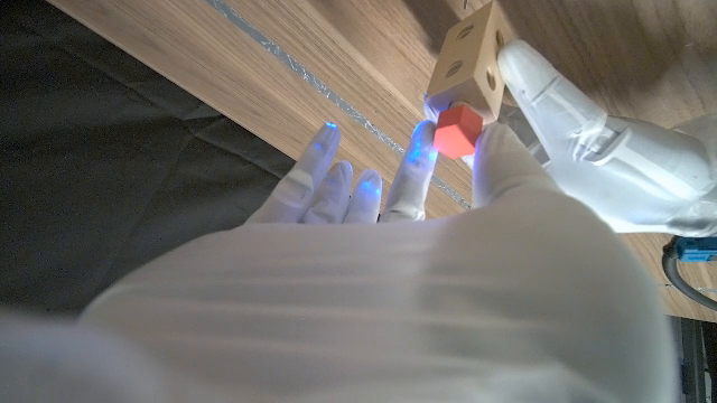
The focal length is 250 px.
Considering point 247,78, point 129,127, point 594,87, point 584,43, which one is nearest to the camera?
point 584,43

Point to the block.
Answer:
(468, 55)

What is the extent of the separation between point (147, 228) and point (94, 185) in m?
0.094

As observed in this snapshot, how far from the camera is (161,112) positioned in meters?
0.446

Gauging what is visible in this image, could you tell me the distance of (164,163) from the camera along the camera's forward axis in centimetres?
44.2

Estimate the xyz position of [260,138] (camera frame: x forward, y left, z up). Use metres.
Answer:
(0.519, 0.213, 0.139)

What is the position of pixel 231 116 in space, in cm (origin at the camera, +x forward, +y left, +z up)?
(48.1, 25.4, 16.6)

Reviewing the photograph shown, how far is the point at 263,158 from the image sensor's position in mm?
522

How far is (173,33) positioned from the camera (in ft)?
1.095

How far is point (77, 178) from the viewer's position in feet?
1.272

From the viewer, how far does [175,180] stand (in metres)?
0.448

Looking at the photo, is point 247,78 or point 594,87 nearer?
point 594,87

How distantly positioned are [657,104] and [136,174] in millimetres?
666

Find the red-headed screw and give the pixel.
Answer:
(456, 131)

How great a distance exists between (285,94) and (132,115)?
0.941ft

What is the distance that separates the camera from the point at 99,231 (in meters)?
0.393

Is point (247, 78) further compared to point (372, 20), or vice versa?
point (247, 78)

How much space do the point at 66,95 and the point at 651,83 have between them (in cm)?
71.9

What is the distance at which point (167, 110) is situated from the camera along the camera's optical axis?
1.473 feet
